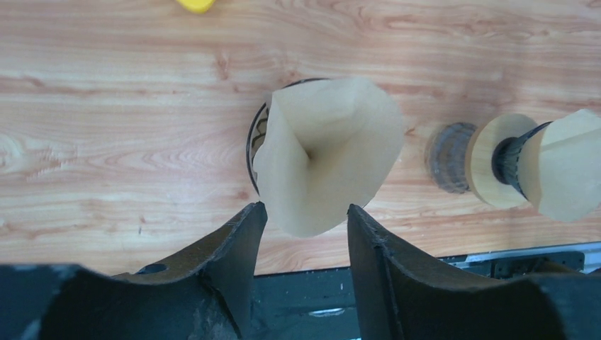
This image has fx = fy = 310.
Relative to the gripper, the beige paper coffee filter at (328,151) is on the right.
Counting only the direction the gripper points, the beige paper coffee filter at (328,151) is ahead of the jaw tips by 9.9 centimetres.
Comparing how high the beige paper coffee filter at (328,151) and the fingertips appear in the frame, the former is higher.
